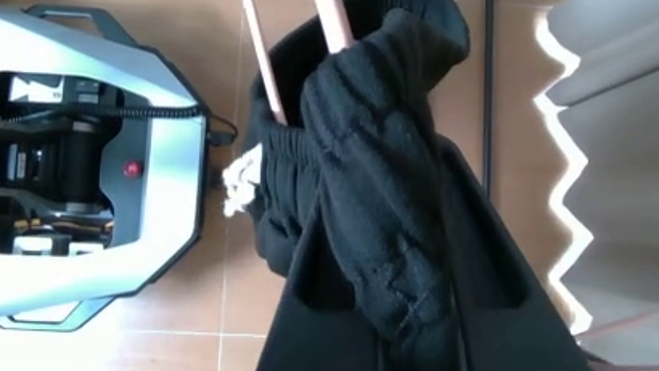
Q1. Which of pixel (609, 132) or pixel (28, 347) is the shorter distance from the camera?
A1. pixel (609, 132)

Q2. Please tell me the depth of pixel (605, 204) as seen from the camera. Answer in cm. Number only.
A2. 104.5

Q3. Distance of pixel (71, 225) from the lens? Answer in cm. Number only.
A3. 102.7

